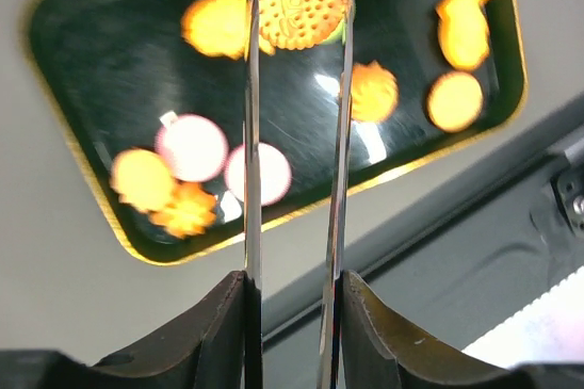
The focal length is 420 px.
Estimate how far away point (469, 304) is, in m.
0.377
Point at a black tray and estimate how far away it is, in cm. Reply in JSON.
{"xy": [108, 50], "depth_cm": 26.2}
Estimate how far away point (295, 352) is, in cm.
35.6
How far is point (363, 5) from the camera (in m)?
0.286
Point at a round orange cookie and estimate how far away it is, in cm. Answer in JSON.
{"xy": [373, 83], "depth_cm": 29.0}
